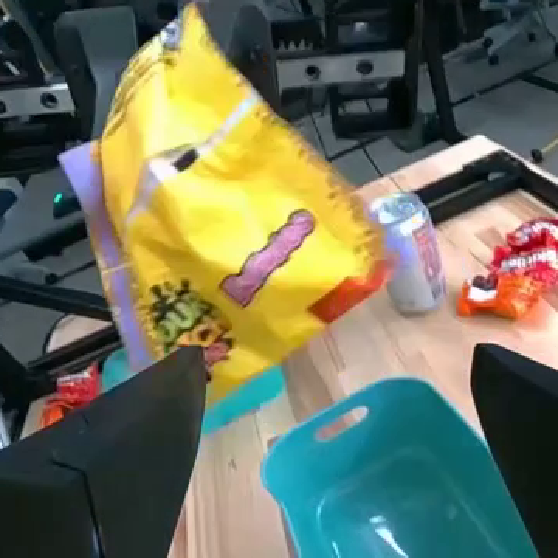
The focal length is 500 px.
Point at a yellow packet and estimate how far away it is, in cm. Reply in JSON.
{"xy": [245, 247], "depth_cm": 10.7}
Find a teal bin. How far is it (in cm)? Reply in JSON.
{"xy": [386, 489], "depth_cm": 40.9}
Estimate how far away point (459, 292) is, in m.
0.56
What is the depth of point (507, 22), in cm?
349.5
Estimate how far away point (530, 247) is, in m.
0.55
